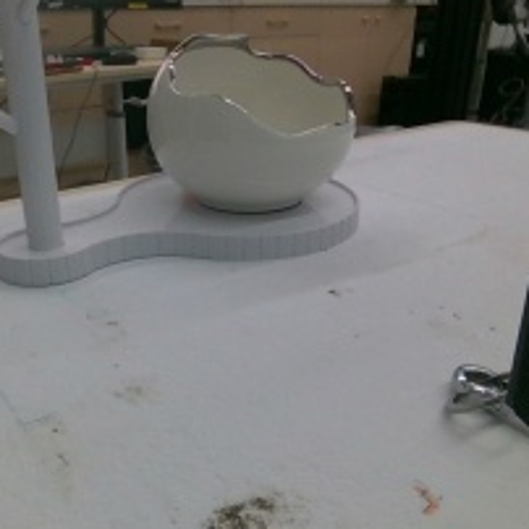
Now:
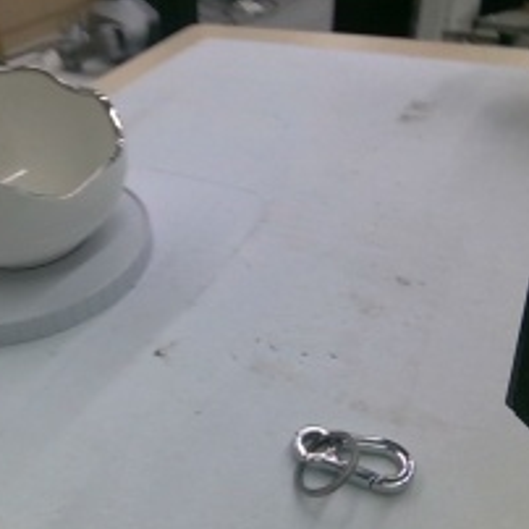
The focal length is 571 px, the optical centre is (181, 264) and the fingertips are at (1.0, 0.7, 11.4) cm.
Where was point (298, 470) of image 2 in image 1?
[452, 399]
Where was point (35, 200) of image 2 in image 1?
[260, 130]
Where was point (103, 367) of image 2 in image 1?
[275, 289]
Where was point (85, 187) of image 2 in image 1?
[306, 134]
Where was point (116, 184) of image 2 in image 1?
[335, 154]
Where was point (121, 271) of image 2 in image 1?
[318, 227]
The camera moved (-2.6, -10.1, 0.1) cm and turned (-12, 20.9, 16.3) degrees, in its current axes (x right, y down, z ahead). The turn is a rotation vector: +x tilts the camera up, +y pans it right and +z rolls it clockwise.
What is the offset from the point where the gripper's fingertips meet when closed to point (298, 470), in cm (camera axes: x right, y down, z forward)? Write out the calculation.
Match in image 1: (452, 399)
Lens distortion: small
Corrected for the turn = (452, 399) rotated by (12, -20.9, -16.3) degrees = (233, 226)
Shift in y = 226 - 470 = -244 px
Pixels from centre = 226 - 264 = -38 px
Depth = (focal length * move down - pixels from centre * move ahead) / shift = (571 * (-10.1) - (-38) * 0.1) / (-244) = (-5767.1 - (-3.8)) / (-244) = -5763.3 / (-244) = 23.6 cm
Right of the camera = (x - centre x) * depth / focal length = (298 - 181) * 23.6 / 571 = 4.8 cm
Down from the camera = (y - centre y) * depth / focal length = (470 - 264) * 23.6 / 571 = 8.5 cm
Offset = (right, down, depth) - fingertips = (4.8, 8.5, 23.6) - (1.0, 0.7, 11.4) = (3.8, 7.8, 12.2) cm
Between the fingers? no
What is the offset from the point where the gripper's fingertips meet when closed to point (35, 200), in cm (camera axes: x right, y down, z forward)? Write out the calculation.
Match in image 1: (260, 130)
Lens distortion: small
Corrected for the turn = (260, 130) rotated by (12, -20.9, -16.3) degrees = (-16, 2)
Shift in y = 2 - 200 = -198 px
Pixels from centre = 2 - 264 = -262 px
Depth = (focal length * move down - pixels from centre * move ahead) / shift = (571 * (-10.1) - (-262) * 0.1) / (-198) = (-5767.1 - (-26.2)) / (-198) = -5740.9 / (-198) = 29.0 cm
Right of the camera = (x - centre x) * depth / focal length = (35 - 181) * 29.0 / 571 = -7.4 cm
Down from the camera = (y - centre y) * depth / focal length = (200 - 264) * 29.0 / 571 = -3.3 cm
Offset = (right, down, depth) - fingertips = (-7.4, -3.3, 29.0) - (1.0, 0.7, 11.4) = (-8.4, -4.0, 17.6) cm
Between the fingers? no
